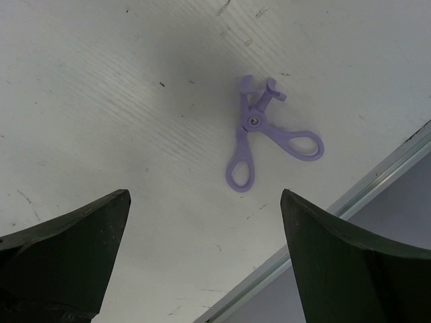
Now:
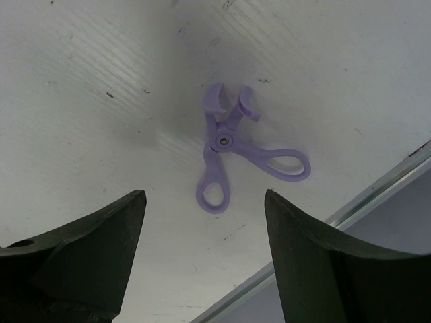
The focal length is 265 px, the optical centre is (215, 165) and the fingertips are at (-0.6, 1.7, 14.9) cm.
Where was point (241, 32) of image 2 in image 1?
[269, 35]
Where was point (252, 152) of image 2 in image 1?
[277, 132]
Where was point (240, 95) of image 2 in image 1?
[267, 83]
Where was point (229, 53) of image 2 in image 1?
[259, 51]
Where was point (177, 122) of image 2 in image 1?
[214, 107]
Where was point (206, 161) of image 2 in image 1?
[237, 140]
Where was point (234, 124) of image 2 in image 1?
[263, 106]
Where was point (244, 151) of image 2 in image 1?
[270, 131]
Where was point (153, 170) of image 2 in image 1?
[190, 151]
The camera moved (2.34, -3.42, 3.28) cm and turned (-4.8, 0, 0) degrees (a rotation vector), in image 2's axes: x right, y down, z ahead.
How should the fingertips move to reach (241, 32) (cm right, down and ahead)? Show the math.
Match in image 1: (269, 35)
Lens distortion: small
With the camera's turn undone = (269, 35) rotated by (4.8, 0, 0) degrees = (272, 6)
Shift in x = 272 − 241 = 31 px
Pixels from centre = 272 − 215 = 57 px
Depth = (focal length × move right − pixels from centre × move ahead) / shift = (265 × 2.34 − 57 × 3.28) / 31 = (620.1 − 186.96) / 31 = 433.14 / 31 = 14.0 cm
Right of the camera = (x − centre x) × depth / focal length = (241 − 215) × 14.0 / 265 = 1.4 cm
Down from the camera = (y − centre y) × depth / focal length = (32 − 165) × 14.0 / 265 = -7.0 cm
From the fingertips = (right, down, depth) − fingertips = (1.4, -7.0, 14.0) − (-0.6, 1.7, 14.9) = (2.0, -8.7, -0.9) cm
Between the fingers? no
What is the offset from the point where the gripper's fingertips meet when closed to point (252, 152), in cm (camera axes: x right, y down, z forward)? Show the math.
Match in image 1: (277, 132)
Lens distortion: small
With the camera's turn undone = (277, 132) rotated by (4.8, 0, 0) degrees = (278, 109)
Shift in y = 109 − 152 = -43 px
Pixels from centre = 109 − 165 = -56 px
Depth = (focal length × move down − pixels from centre × move ahead) / shift = (265 × (-3.42) − (-56) × 3.28) / (-43) = (-906.3 − (-183.68)) / (-43) = -722.62 / (-43) = 16.8 cm
Right of the camera = (x − centre x) × depth / focal length = (252 − 215) × 16.8 / 265 = 2.3 cm
Down from the camera = (y − centre y) × depth / focal length = (152 − 165) × 16.8 / 265 = -0.8 cm
From the fingertips = (right, down, depth) − fingertips = (2.3, -0.8, 16.8) − (-0.6, 1.7, 14.9) = (2.9, -2.5, 1.9) cm
Between the fingers? no
